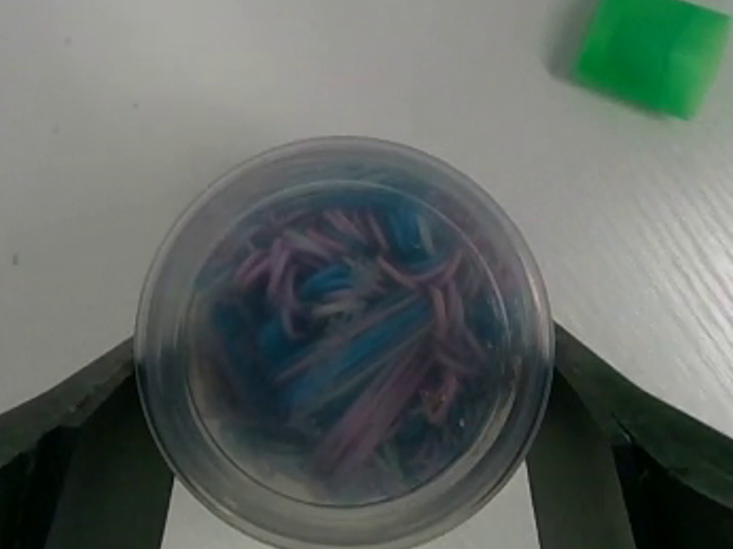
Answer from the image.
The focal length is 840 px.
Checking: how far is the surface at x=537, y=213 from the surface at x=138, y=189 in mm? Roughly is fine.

roughly 99 millimetres

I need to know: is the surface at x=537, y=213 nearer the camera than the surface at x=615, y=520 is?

No

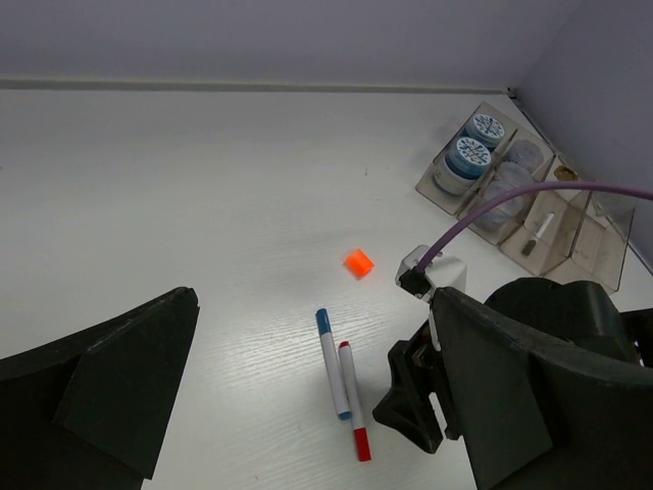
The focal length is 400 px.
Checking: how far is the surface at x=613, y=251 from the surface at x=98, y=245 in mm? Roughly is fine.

roughly 735 millimetres

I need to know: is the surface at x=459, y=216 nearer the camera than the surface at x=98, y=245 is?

No

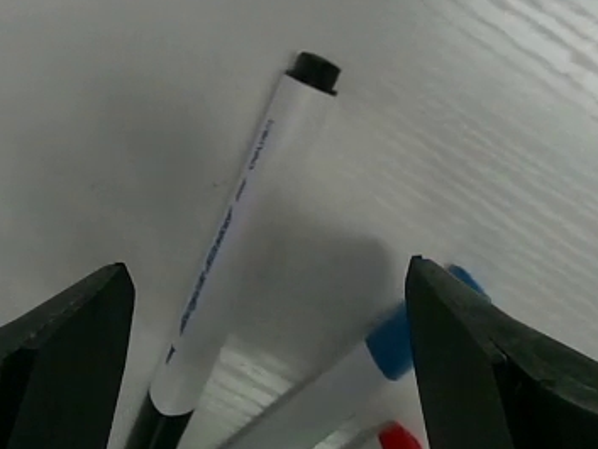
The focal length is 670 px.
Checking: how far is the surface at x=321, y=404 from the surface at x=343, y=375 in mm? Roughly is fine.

roughly 10 millimetres

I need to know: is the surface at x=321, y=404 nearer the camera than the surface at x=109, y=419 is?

No

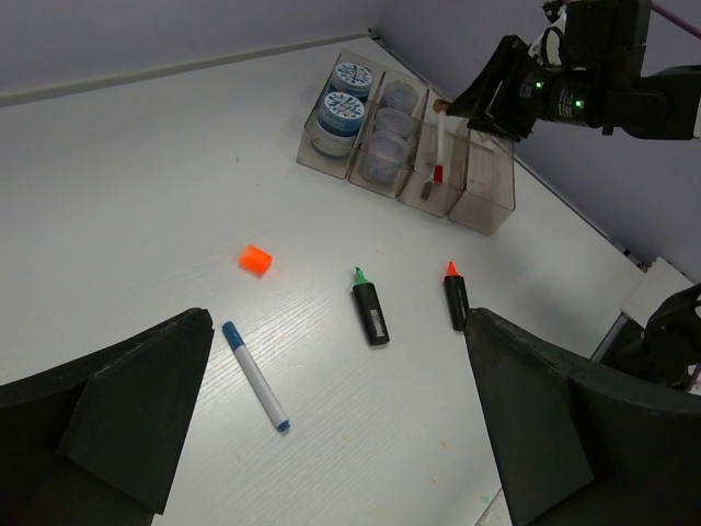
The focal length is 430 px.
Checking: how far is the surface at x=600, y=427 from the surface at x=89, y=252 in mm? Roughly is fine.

roughly 490 millimetres

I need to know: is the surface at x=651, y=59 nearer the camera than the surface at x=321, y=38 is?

Yes

